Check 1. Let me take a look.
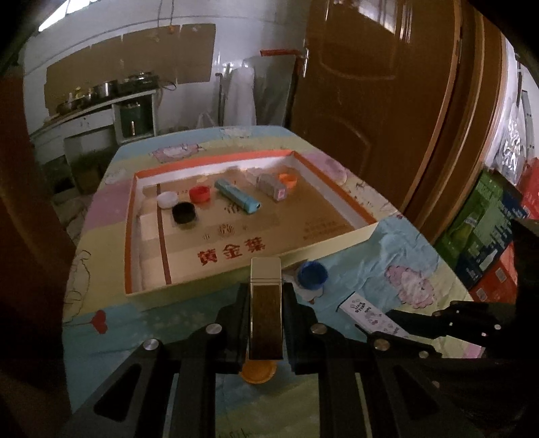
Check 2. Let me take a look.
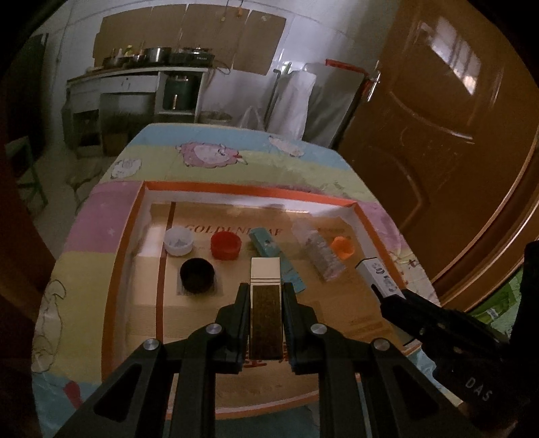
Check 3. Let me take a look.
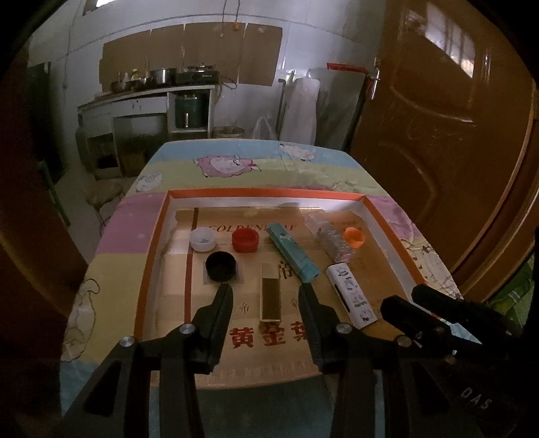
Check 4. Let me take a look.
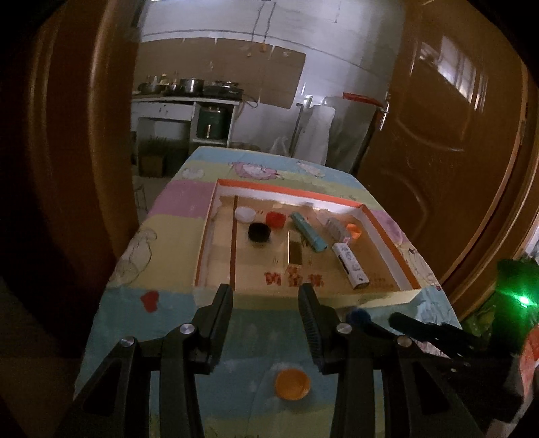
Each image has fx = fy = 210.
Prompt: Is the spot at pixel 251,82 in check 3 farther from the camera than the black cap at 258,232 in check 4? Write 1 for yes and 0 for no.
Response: 1

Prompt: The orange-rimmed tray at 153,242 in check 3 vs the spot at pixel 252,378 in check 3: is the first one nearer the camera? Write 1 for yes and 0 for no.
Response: 0

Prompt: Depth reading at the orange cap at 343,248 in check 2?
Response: 24.7 centimetres

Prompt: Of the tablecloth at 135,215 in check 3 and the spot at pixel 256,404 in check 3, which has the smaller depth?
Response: the spot at pixel 256,404 in check 3

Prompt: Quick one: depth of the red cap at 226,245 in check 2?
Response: 19.7 centimetres

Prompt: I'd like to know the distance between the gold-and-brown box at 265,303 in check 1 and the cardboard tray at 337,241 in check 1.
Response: 14.3 centimetres

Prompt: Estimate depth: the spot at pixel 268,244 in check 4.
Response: 28.0 centimetres

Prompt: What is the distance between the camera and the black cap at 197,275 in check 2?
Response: 16.8 centimetres

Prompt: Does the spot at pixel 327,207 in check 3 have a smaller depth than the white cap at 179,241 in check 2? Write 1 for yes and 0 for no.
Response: 0

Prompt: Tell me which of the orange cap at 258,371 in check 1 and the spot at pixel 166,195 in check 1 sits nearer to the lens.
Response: the orange cap at 258,371 in check 1

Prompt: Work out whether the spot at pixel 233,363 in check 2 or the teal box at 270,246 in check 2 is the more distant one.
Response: the teal box at 270,246 in check 2

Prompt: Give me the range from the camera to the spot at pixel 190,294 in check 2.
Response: 16.5 centimetres

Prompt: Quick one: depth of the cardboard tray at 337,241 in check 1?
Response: 22.4 centimetres

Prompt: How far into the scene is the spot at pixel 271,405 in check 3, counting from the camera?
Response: 12.2 centimetres

